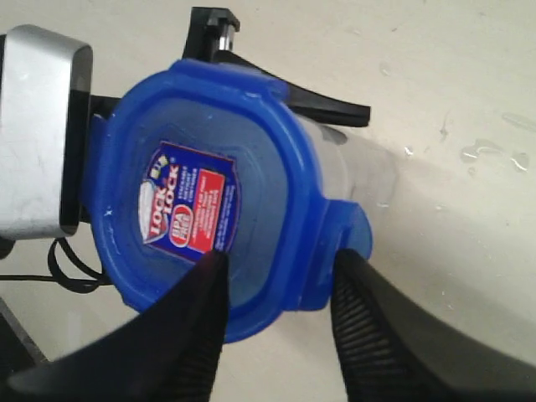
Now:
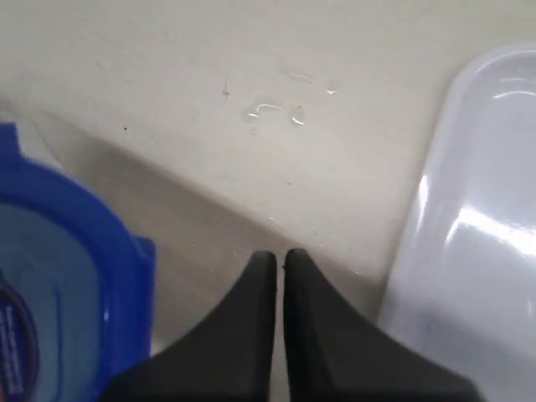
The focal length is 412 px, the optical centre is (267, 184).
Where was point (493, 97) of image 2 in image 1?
out of view
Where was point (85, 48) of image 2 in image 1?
[306, 49]
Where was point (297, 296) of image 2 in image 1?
on the gripper
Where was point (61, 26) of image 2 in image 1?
[280, 25]
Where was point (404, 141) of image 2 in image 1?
out of view
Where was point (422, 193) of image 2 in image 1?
out of view
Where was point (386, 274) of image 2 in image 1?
out of view
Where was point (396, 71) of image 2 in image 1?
out of view
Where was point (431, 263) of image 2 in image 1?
out of view
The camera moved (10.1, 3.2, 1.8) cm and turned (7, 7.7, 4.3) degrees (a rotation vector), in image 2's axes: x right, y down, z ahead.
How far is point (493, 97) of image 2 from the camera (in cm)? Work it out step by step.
Same point in image 1: out of view, so can't triangulate
Depth by eye ~ 18.4 cm
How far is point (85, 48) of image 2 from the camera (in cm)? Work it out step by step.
Same point in image 1: (306, 49)
Lens distortion: small
Corrected for the turn = (306, 49) rotated by (-7, -7.7, -4.3) degrees = (242, 103)
Shift in x = 242 - 85 = 157 px
Pixels from centre = 242 - 267 = -25 px
Depth = (focal length * move right - pixels from centre * move ahead) / shift = (412 * 10.1 - (-25) * 1.8) / 157 = (4161.2 - (-45)) / 157 = 4206.2 / 157 = 26.8 cm
